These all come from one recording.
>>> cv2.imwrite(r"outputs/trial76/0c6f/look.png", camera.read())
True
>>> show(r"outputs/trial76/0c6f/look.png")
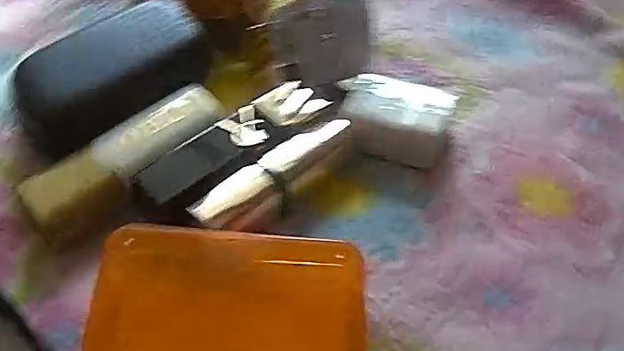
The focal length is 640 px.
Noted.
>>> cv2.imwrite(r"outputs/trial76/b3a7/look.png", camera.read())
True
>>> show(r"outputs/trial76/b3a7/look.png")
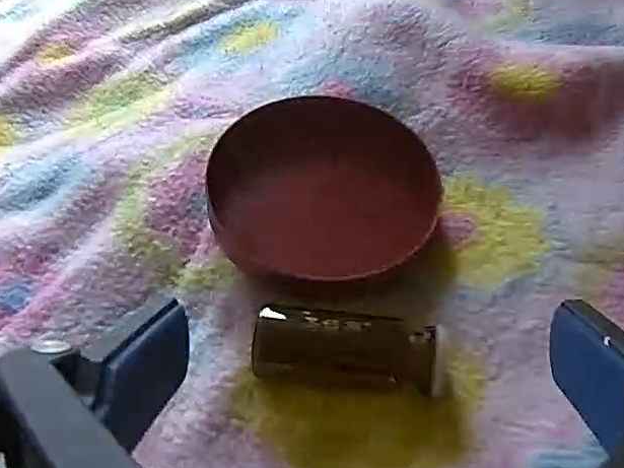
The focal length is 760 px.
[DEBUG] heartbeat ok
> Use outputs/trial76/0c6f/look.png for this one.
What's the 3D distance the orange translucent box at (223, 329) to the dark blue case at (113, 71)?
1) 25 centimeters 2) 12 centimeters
2) 12 centimeters
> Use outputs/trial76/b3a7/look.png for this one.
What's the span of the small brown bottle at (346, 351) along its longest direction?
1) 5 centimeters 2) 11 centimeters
1) 5 centimeters
